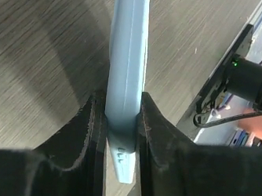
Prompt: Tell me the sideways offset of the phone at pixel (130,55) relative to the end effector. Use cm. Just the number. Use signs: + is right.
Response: +0.5

